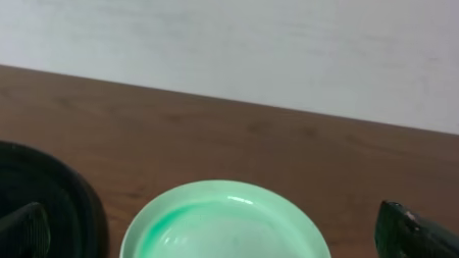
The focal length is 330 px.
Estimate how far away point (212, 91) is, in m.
0.654
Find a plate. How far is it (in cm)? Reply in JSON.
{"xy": [220, 238], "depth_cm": 33.3}
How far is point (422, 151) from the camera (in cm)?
54.6
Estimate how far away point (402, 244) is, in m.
0.082
